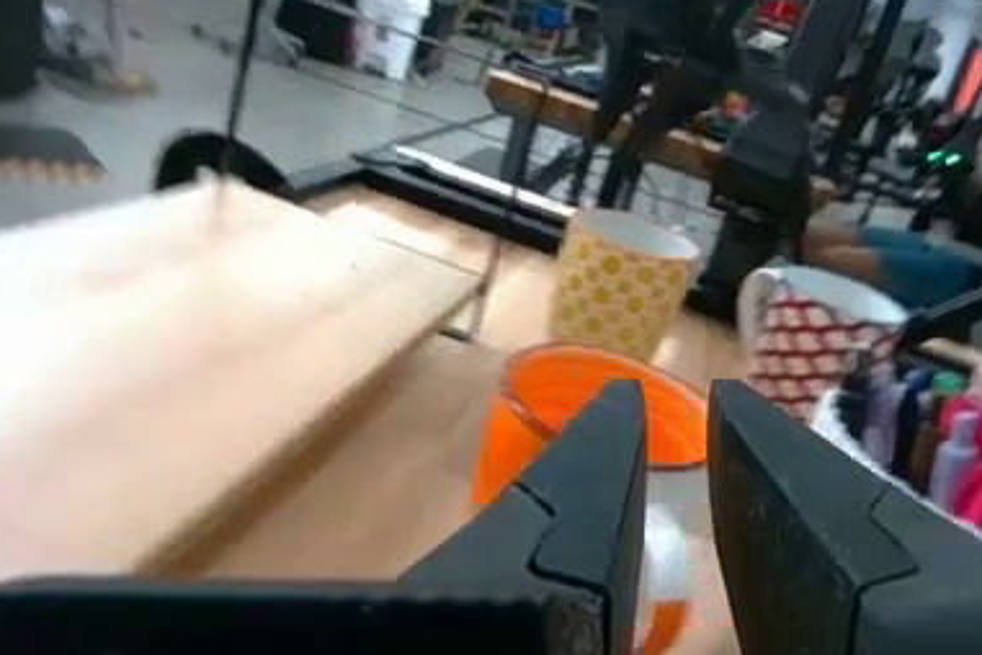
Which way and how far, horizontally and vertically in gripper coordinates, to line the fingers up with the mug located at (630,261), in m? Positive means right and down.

(0.001, 0.110)

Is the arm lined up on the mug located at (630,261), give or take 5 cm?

No

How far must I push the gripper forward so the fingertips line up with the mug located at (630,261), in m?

0.380

